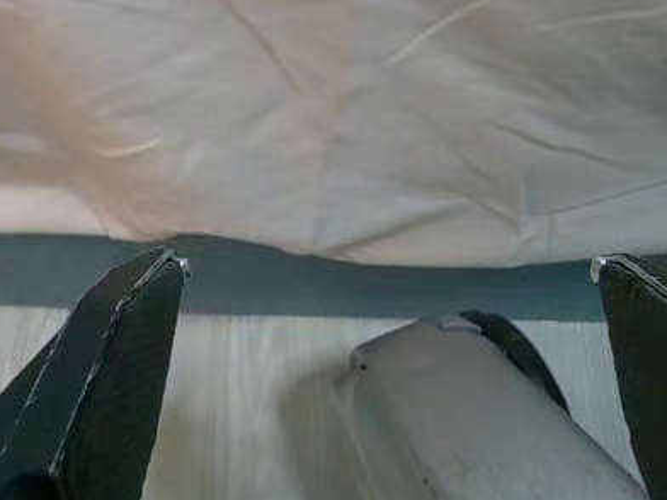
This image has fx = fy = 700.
Question: Find the distance between the draped sheet near (358, 19) and the camera. Measure in inches. Tell me briefly.
Answer: Somewhere near 8.8 inches.

Question: Give the depth of the spot at pixel (322, 85) relative to the camera. Measure in inches. Tell me briefly.
Answer: Maybe 9.7 inches.

Question: Quick one: depth of the spot at pixel (618, 315) in inches? Tell me briefly.
Answer: About 4.1 inches.

